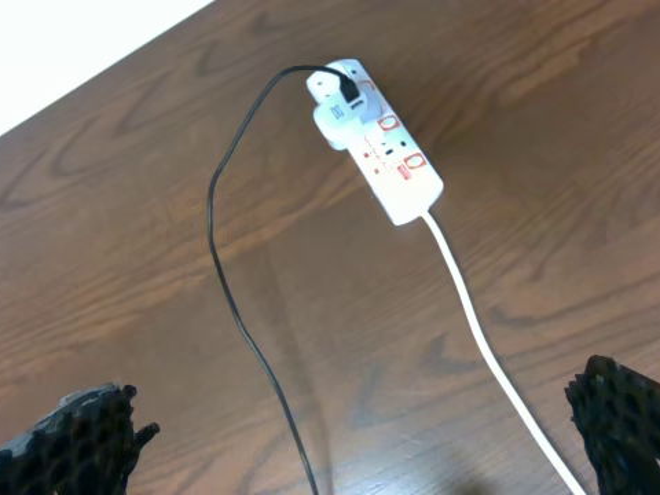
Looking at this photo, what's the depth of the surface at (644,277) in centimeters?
Close to 41 cm.
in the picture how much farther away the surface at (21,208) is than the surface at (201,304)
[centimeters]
Approximately 9 cm.
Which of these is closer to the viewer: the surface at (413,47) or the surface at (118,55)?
That's the surface at (413,47).
